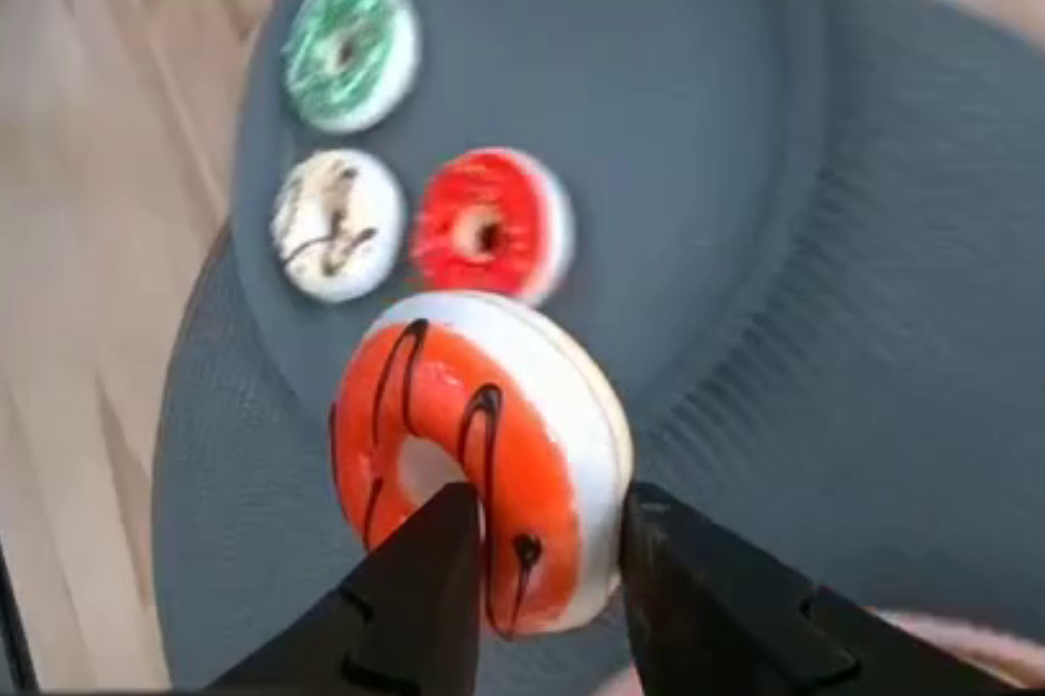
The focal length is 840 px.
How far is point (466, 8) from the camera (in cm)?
25.3
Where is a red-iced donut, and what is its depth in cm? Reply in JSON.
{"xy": [496, 214], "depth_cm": 22.8}
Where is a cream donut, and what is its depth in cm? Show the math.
Pixel: (337, 224)
Edges: (327, 301), (347, 148)
Span in pixels = √((347 − 327)² + (301 − 148)²) = 154 px
Physical span ≈ 4.8 cm
Depth = focal length × physical span / span in pixels = 840 × 4.8 / 154 = 26.2 cm
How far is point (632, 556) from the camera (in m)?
0.096
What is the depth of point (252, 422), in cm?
31.5
